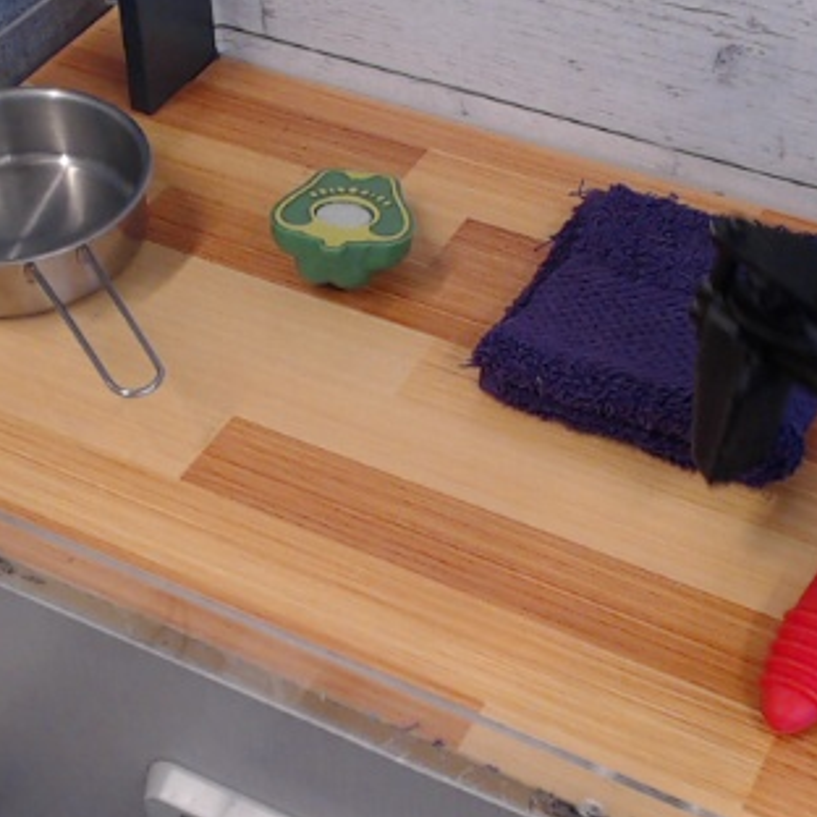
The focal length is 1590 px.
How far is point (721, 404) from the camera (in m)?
0.414
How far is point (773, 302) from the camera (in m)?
0.406
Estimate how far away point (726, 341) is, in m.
0.404
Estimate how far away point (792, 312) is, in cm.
41.0
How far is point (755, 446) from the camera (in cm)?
43.8
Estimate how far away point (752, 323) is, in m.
0.404
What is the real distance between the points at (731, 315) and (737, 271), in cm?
1.6
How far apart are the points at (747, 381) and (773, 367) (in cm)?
0.8
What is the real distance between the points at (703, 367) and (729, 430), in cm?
1.9
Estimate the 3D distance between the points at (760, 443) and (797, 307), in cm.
4.5
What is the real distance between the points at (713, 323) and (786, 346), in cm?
1.9
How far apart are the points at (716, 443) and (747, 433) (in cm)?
1.3
